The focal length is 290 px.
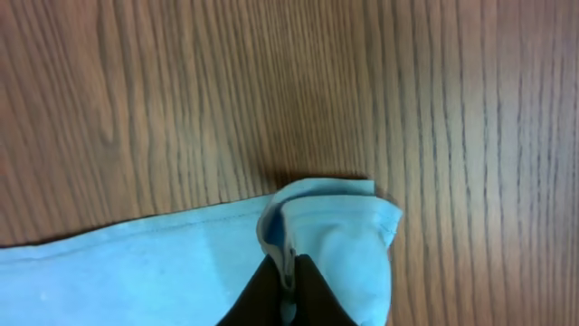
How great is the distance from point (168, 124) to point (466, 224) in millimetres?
196

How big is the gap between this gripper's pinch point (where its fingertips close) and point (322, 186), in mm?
92

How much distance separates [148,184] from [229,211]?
5.4cm

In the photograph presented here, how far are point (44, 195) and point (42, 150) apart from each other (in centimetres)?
3.0

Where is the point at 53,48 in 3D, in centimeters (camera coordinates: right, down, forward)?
(-13.8, -6.7, 17.2)

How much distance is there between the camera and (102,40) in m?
0.171

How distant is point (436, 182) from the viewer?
0.592 ft

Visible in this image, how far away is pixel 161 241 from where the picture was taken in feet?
0.633

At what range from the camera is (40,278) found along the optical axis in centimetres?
20.0

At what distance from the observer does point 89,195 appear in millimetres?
189

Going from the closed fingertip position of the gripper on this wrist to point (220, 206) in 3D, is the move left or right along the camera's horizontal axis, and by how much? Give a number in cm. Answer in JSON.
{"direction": "left", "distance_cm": 4.2}

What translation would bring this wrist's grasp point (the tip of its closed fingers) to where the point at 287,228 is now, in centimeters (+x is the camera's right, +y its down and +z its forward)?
(0.0, 0.7, 9.2)

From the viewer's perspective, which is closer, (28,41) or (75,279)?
(28,41)

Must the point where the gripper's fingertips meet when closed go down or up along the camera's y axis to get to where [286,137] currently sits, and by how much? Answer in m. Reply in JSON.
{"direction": "up", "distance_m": 0.050}

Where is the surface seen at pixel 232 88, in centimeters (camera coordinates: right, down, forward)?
(-3.2, -4.3, 17.4)

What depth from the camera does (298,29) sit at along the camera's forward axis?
0.545ft

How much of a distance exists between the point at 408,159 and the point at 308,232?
77 millimetres

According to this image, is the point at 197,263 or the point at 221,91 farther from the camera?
the point at 197,263

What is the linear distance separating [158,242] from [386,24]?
0.194m

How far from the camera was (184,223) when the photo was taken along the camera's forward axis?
190mm

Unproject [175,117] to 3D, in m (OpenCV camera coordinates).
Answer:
(-0.068, -0.027, 0.178)

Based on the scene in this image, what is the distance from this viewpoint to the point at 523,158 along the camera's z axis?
176 millimetres

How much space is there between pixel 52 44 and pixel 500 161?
27.7cm

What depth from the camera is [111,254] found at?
0.195m
